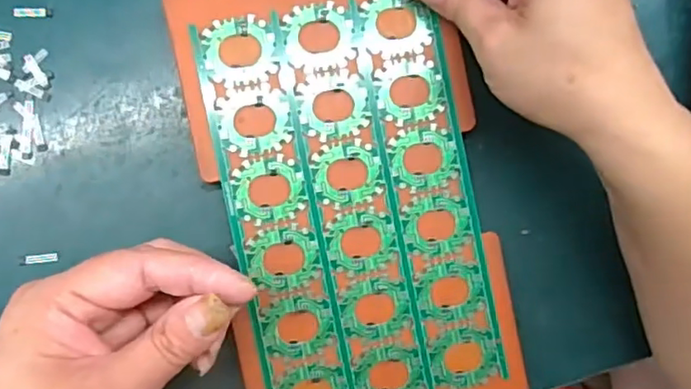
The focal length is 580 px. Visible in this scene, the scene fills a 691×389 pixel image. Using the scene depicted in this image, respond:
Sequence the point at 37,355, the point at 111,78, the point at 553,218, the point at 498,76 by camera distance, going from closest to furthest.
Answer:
the point at 37,355 → the point at 498,76 → the point at 111,78 → the point at 553,218

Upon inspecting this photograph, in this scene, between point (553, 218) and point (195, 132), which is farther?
point (553, 218)

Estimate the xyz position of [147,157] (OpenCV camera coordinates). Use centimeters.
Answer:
(-9.9, -1.8, 28.9)

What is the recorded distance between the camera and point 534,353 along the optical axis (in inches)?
12.44

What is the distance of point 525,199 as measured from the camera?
317 mm

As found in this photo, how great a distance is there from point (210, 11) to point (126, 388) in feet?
0.573

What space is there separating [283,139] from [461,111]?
0.297 ft

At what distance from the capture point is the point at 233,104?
10.99 inches

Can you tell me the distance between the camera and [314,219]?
28.4 cm

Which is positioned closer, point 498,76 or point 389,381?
point 498,76

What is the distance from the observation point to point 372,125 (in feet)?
0.948

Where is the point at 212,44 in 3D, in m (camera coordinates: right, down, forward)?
(-0.063, -0.071, 0.278)

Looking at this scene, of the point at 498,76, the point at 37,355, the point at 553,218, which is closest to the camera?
the point at 37,355

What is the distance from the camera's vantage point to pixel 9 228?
0.279m

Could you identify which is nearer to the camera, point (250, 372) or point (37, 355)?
point (37, 355)

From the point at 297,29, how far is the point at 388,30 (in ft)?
0.147

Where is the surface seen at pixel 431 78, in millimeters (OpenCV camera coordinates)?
(42, -57, 293)

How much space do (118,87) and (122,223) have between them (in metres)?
0.067

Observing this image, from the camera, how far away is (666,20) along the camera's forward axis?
329mm

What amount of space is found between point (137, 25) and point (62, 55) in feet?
0.129

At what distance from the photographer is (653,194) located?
24.7 centimetres

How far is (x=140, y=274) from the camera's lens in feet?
0.689

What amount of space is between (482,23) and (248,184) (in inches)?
5.06
